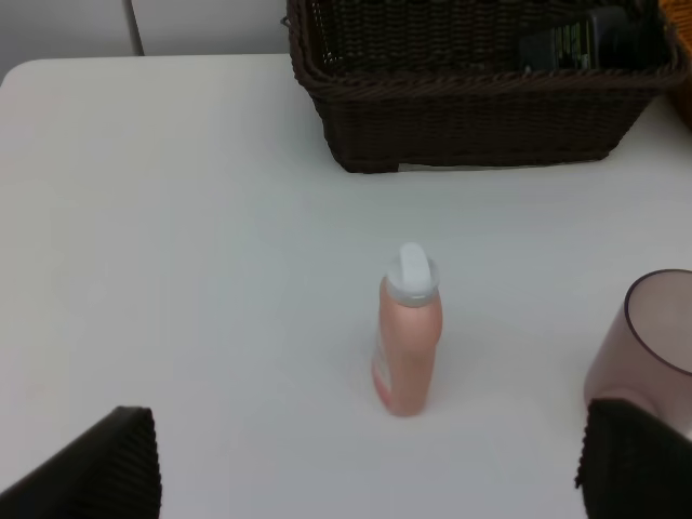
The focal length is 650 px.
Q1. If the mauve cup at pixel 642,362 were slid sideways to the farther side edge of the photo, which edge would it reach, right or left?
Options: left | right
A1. left

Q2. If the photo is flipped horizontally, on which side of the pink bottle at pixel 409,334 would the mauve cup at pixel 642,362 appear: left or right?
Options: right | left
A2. left

